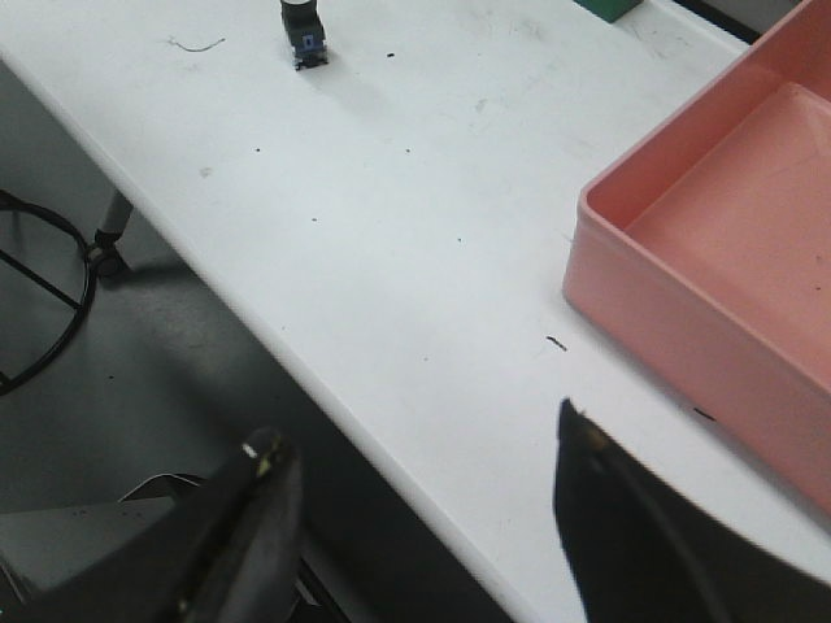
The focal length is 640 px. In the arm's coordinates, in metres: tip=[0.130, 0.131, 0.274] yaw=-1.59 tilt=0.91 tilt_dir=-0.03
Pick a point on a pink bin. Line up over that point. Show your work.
Pink bin: at (699, 262)
Where the gripper would land: (417, 615)
Gap right in the picture ≈ 0.198 m
Gap up in the picture ≈ 0.218 m
Picture right, in the arm's axes = (cos(yaw), sin(yaw)) = (cos(-1.59), sin(-1.59)) = (-0.019, -1.000)
Picture up, in the arm's axes = (-sin(yaw), cos(yaw)) = (1.000, -0.019)
Move = gap right × picture right + gap up × picture up = 0.198 × (-0.019, -1.000) + 0.218 × (1.000, -0.019) = (0.214, -0.202) m
New position = tip + move = (0.130, 0.131) + (0.214, -0.202) = (0.344, -0.071) m
Length of the move = √(0.214² + (-0.202)²) = 0.294 m
Lined up already (within 0.02 m)? 0.294 ≥ 0.02, so no
